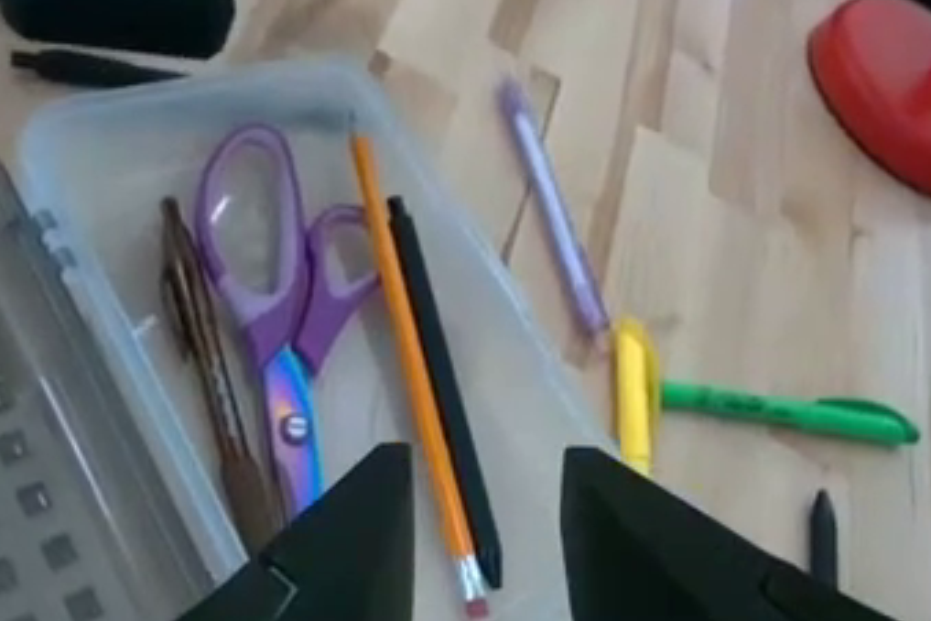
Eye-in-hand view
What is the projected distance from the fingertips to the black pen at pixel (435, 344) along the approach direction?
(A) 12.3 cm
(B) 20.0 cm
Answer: (B)
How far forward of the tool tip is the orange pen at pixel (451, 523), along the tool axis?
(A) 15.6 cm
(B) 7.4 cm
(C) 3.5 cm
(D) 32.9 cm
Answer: (A)
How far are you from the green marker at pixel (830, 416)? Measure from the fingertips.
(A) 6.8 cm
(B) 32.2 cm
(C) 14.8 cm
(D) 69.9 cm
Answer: (B)
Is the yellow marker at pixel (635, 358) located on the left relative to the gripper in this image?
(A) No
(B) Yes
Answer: (A)
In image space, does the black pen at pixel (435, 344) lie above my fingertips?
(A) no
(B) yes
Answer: (B)
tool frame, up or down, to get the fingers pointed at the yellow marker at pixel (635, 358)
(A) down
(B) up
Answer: (A)
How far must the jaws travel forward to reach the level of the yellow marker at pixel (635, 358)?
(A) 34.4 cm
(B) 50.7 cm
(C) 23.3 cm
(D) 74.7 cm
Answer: (C)
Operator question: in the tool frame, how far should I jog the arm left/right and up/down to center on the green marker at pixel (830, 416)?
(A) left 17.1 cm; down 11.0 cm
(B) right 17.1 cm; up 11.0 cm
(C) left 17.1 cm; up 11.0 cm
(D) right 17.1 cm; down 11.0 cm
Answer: (D)
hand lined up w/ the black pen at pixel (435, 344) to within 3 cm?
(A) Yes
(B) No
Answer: (B)
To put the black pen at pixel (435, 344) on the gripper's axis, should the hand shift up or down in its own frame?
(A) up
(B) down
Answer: (B)
